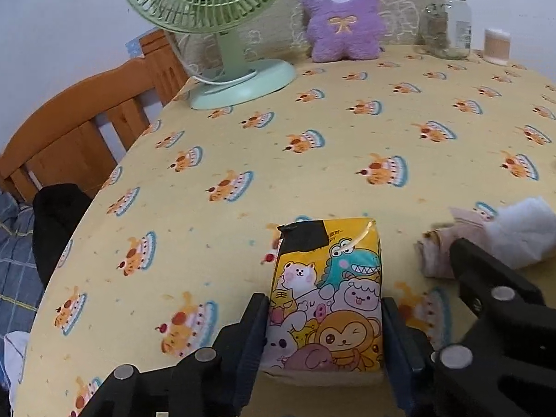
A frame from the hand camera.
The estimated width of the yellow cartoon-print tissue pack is 4.5 cm.
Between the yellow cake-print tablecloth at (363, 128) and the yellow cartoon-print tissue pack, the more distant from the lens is the yellow cake-print tablecloth.
